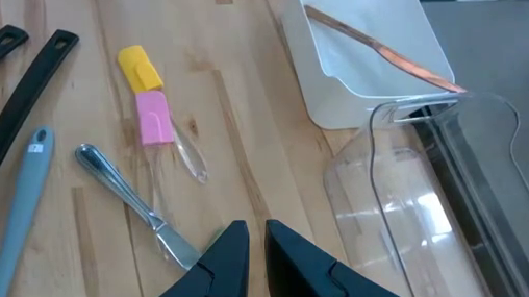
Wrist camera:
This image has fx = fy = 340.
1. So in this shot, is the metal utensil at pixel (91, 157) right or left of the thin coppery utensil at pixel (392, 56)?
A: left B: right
A
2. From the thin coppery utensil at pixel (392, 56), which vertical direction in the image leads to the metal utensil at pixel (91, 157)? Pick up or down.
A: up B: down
B
